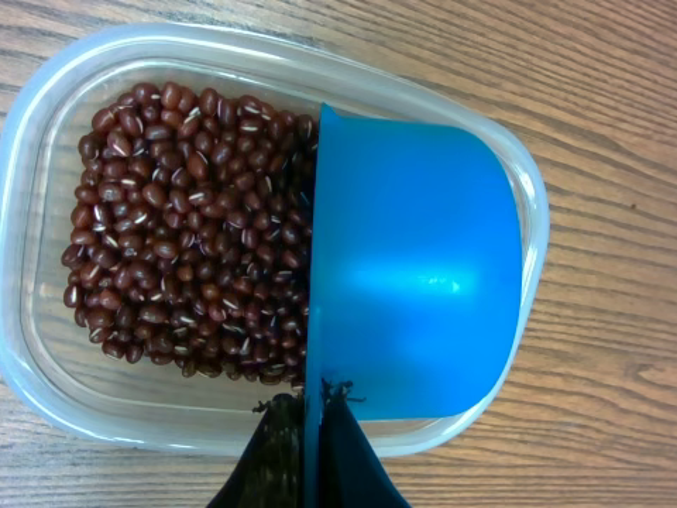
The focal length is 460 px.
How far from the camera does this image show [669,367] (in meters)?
0.298

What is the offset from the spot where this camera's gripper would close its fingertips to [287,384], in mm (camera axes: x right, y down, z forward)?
(-15, 13, 70)

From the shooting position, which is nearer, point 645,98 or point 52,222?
point 52,222

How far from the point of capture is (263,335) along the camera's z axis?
0.152 m

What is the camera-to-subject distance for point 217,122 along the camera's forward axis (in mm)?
139

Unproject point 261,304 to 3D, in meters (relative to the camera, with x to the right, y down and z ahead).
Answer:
(-0.025, 0.016, 0.150)

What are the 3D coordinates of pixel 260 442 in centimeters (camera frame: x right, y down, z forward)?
(-1.2, 2.9, 7.1)

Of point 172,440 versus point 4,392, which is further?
point 4,392

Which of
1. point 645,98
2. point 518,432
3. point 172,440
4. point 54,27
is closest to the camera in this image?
point 172,440

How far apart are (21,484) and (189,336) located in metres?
0.123

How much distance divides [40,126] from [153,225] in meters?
0.044

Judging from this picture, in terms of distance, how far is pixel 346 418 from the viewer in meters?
0.081

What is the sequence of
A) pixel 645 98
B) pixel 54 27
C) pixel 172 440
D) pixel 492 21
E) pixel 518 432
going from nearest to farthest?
pixel 172 440
pixel 54 27
pixel 492 21
pixel 645 98
pixel 518 432

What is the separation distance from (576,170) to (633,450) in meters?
0.199

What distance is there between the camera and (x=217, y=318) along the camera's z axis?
0.148 m

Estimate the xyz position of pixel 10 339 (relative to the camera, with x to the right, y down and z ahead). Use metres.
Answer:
(-0.082, 0.021, 0.111)

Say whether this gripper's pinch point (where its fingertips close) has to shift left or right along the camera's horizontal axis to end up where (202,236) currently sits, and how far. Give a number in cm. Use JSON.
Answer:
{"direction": "left", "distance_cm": 3.9}

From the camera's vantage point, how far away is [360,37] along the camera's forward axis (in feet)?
0.630

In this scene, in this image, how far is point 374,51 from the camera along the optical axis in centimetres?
19.5

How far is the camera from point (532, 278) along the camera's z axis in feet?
0.506

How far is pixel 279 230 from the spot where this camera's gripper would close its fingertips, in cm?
7.0

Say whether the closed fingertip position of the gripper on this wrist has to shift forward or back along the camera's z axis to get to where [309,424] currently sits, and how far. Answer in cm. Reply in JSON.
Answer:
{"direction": "back", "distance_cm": 1.8}

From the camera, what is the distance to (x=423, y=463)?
0.842 feet

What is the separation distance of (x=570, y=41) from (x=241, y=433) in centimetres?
22.7

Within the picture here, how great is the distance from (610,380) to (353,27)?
0.830 ft

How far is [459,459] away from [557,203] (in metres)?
0.152
